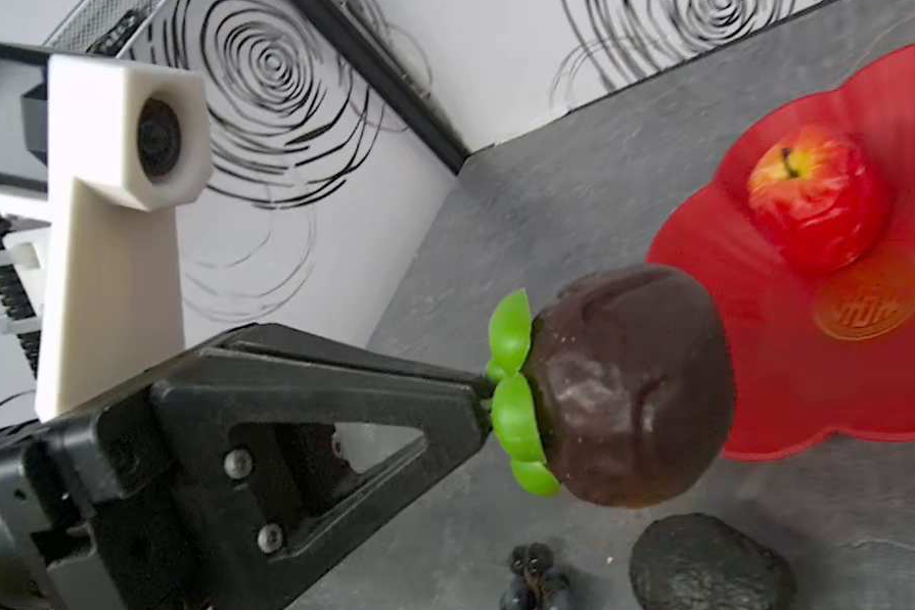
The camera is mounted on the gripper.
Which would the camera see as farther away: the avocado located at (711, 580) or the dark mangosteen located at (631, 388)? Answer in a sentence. Comparing the avocado located at (711, 580) with the dark mangosteen located at (631, 388), the object at greater depth is the avocado.
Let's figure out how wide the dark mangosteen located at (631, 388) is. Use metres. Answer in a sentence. The dark mangosteen located at (631, 388) measures 0.048 m across.
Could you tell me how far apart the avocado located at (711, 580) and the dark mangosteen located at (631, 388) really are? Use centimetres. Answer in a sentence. Going straight from the avocado located at (711, 580) to the dark mangosteen located at (631, 388) covers 17.5 cm.
